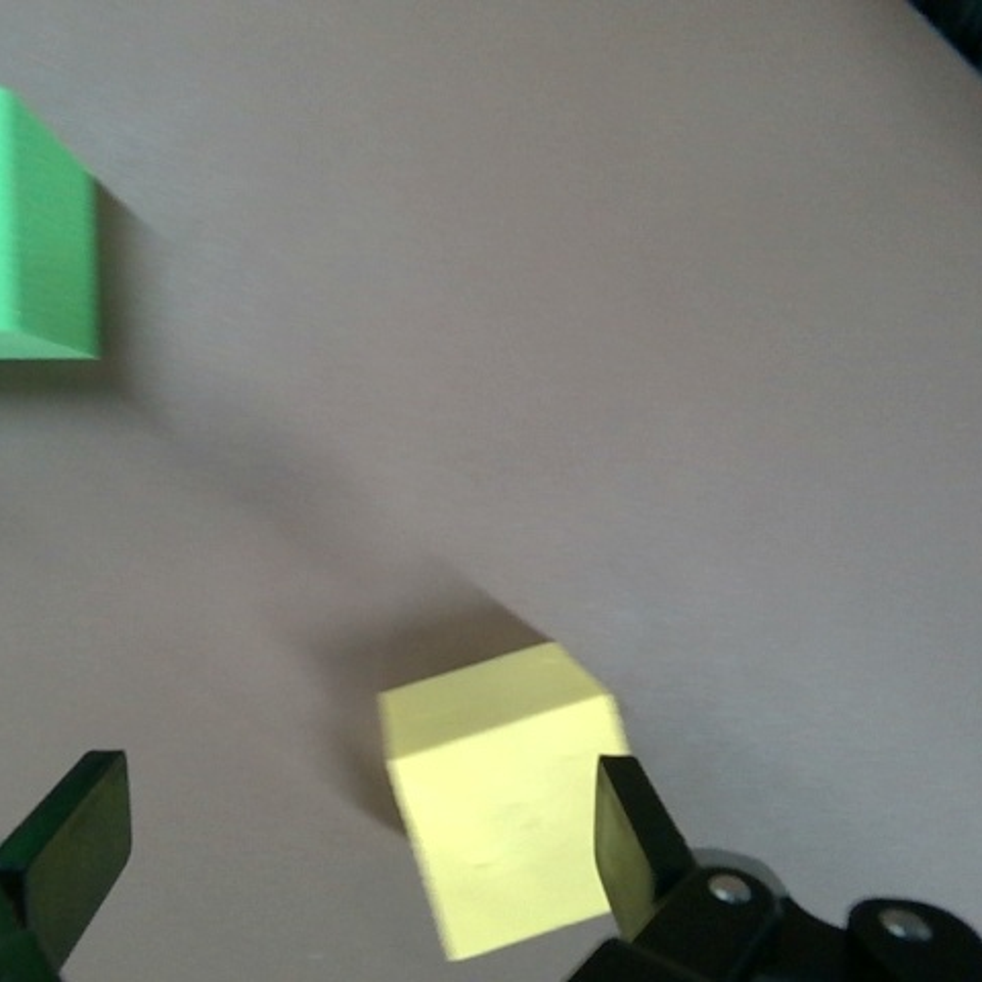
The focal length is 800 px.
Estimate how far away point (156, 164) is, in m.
0.26
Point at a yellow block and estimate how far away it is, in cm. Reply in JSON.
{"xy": [494, 741], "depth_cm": 21.4}
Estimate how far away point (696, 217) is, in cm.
26.8
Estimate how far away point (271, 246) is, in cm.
25.9
